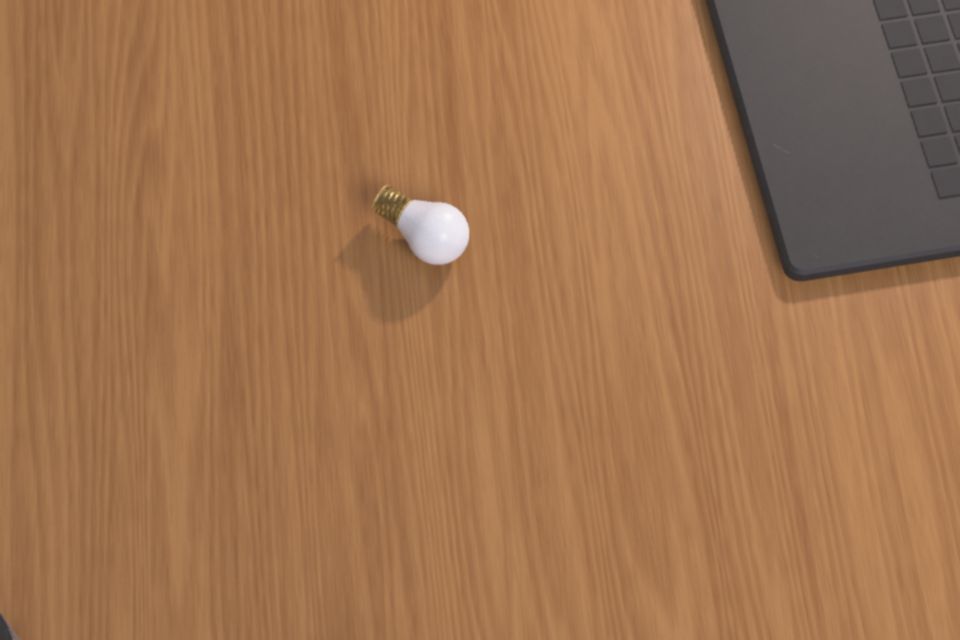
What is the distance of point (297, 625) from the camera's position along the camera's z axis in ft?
2.899

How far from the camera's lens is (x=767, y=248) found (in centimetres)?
97.7

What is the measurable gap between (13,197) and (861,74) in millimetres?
461

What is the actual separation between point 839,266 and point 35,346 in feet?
1.362

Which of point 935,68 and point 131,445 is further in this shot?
point 935,68

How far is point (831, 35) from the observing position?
40.21 inches

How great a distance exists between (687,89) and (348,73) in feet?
0.611

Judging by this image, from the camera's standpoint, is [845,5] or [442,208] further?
[845,5]

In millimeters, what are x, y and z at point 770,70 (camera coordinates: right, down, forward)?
(159, -136, 1010)

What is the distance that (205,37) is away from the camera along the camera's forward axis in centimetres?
102.3

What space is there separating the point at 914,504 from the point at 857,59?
9.98 inches

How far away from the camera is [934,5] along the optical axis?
1031 mm

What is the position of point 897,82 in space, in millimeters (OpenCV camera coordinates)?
(228, -129, 1009)

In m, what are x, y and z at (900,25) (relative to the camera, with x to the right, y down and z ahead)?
(0.233, -0.163, 1.024)

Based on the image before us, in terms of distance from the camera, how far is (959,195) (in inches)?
38.61

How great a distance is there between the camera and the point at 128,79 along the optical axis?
1.010 metres

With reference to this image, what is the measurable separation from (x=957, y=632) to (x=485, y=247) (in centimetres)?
30.6

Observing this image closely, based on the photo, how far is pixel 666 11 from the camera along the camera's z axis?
3.409ft

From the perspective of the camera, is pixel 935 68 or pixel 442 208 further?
pixel 935 68

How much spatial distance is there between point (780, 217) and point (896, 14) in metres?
0.148

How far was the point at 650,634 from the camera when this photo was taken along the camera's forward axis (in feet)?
2.909
